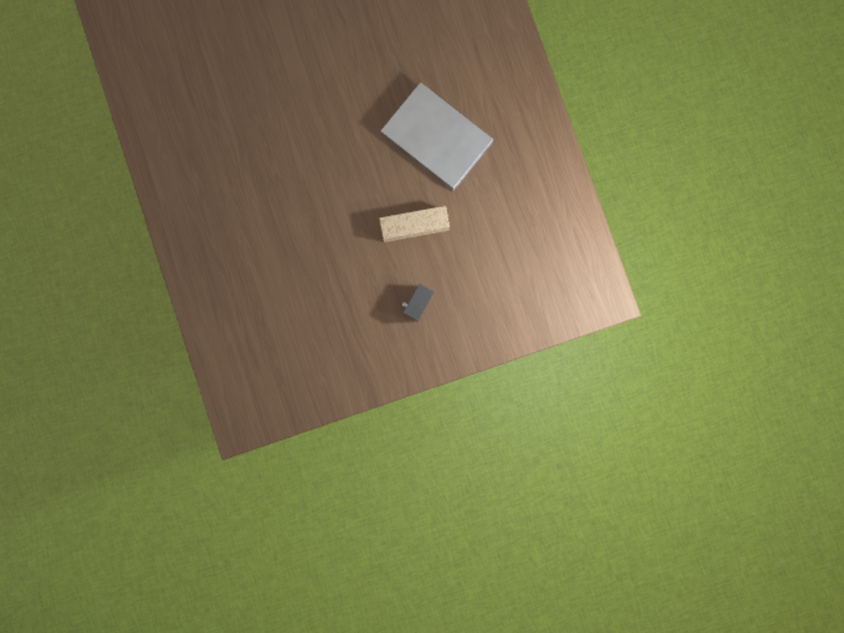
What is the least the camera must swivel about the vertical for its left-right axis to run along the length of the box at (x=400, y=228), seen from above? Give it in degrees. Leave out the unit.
11
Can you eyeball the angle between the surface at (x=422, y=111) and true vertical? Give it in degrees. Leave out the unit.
90
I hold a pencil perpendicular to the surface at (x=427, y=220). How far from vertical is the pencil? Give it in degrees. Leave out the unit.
0
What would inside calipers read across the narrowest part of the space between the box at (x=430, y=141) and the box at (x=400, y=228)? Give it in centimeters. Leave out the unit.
3.7
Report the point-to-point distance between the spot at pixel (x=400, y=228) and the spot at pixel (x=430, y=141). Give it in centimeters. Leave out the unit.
17.5
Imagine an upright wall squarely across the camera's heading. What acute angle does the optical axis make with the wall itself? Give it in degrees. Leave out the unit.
3
